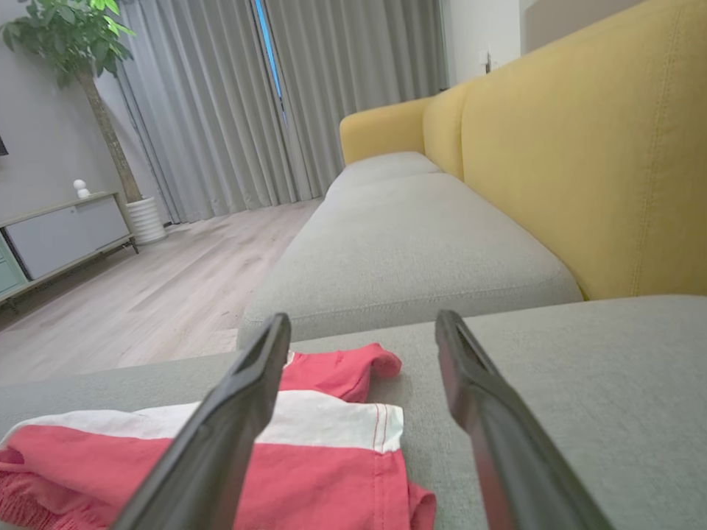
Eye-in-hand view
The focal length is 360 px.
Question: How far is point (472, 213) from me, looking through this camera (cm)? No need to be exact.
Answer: About 82 cm.

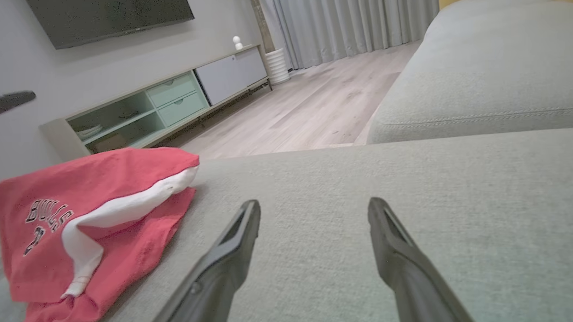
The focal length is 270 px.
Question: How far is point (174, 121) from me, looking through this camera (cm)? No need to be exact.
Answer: About 217 cm.

